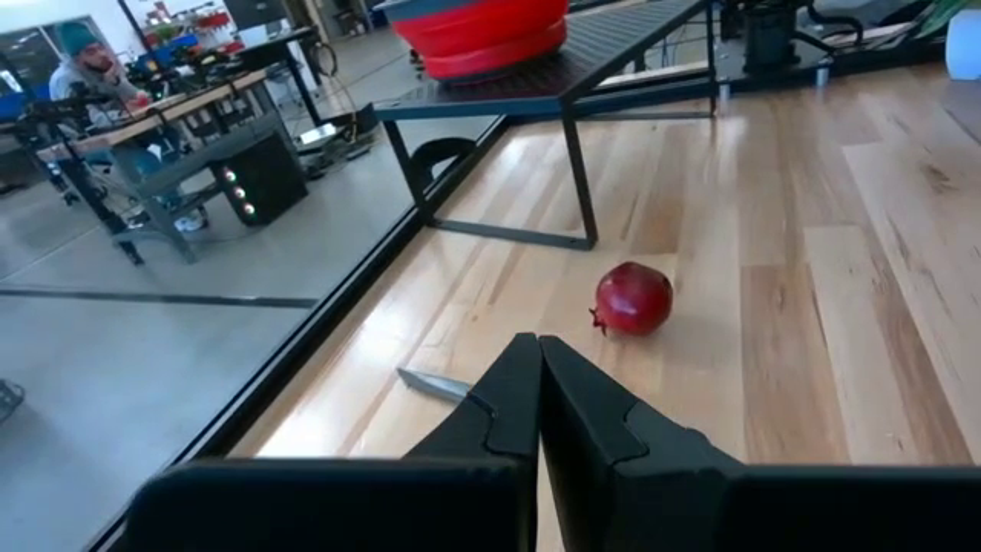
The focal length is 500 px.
If this image were shown on a transparent display and viewed from its back, is the red pomegranate near (633,298) to the right or left of the thin dark knife near (434,384)?
left
A lid slides in horizontally and hides the red pomegranate near (633,298) only after hiding the thin dark knife near (434,384). From which side of the image does it enter: right or left?
left
